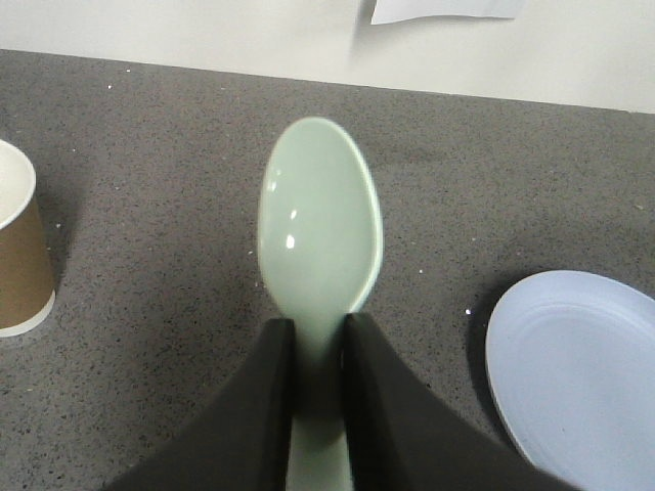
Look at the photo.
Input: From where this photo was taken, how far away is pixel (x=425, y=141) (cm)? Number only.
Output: 60.7
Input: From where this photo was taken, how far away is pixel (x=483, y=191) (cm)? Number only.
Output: 56.8
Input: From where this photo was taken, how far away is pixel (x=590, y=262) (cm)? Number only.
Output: 52.4
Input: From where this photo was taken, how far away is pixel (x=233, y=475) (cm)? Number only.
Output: 6.1
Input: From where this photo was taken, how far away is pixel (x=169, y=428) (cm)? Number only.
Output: 35.3
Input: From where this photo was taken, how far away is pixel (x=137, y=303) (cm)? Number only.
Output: 40.9
